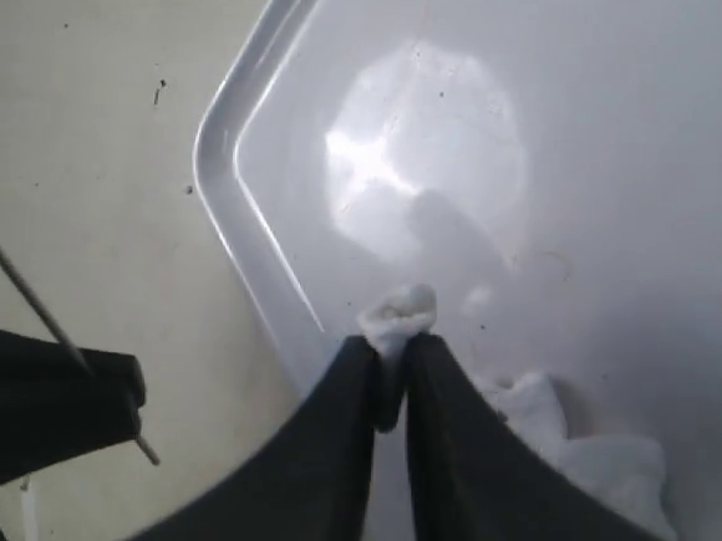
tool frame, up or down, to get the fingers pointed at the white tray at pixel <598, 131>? up
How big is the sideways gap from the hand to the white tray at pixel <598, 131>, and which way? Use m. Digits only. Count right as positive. 0.053
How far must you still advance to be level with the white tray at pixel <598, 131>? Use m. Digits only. 0.054
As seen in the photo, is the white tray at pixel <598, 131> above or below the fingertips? above
